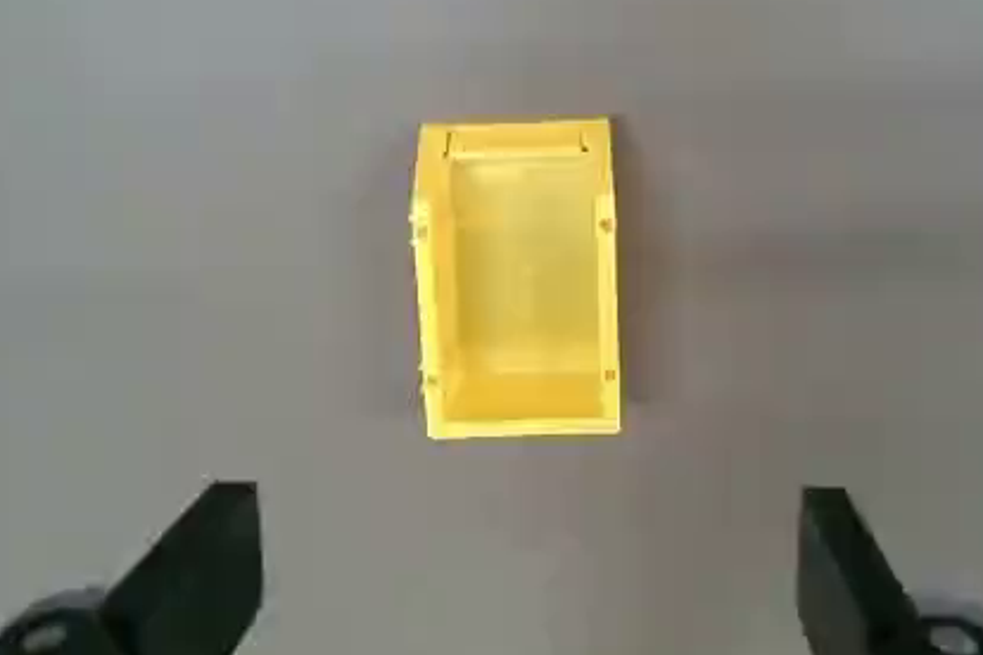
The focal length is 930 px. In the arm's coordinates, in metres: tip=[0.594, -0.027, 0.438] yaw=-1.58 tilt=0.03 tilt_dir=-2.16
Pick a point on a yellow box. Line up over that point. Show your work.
Yellow box: at (514, 200)
Where the gripper would land: (565, 185)
Offset right in the image: about -0.033 m
Offset up in the image: about -0.009 m
Image right, in the arm's axes = (cos(yaw), sin(yaw)) = (cos(-1.58), sin(-1.58)) = (-0.009, -1.000)
Image up, in the arm's axes = (-sin(yaw), cos(yaw)) = (1.000, -0.009)
Move = offset right * image right + offset up * image up = -0.033 * (-0.009, -1.000) + (-0.009) * (1.000, -0.009) = (-0.009, 0.033) m
Target = tip + move = (0.594, -0.027) + (-0.009, 0.033) = (0.585, 0.006) m
Length of the move = sqrt((-0.009)^2 + 0.033^2) = 0.034 m
Lined up before moving (within 0.02 m)? 0.034 >= 0.02, so no
